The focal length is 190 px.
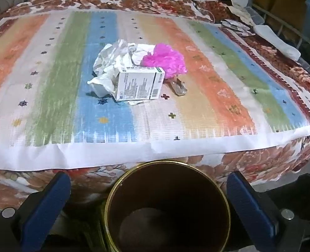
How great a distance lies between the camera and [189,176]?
1.405ft

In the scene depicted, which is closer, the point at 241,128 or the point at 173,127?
the point at 173,127

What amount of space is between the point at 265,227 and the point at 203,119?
377mm

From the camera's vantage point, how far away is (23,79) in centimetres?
41.0

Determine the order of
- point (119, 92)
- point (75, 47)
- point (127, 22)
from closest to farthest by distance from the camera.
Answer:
point (119, 92), point (75, 47), point (127, 22)

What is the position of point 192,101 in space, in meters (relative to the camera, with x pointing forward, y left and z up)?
(0.466, -0.092, 0.060)

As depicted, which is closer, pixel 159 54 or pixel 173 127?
pixel 173 127

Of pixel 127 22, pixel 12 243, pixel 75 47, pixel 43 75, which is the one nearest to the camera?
pixel 12 243

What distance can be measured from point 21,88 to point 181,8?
3.595 feet

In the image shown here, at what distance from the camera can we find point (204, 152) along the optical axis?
0.426 meters

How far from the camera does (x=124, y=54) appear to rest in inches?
17.69

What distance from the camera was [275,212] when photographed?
70 mm

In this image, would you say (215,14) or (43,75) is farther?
(215,14)

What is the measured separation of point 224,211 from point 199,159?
0.440ft

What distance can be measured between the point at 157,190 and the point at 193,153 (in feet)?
0.505

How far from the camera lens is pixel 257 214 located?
7.5cm

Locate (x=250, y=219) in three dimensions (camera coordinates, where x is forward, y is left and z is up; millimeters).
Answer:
(80, -48, -47)

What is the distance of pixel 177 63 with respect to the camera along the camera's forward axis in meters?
0.462

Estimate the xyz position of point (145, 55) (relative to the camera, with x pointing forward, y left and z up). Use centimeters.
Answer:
(46.3, 2.3, 17.7)

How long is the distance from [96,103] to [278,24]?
1399 mm

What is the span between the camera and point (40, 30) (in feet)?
2.039

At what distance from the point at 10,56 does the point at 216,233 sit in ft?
2.532

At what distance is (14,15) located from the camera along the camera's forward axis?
73.6 cm
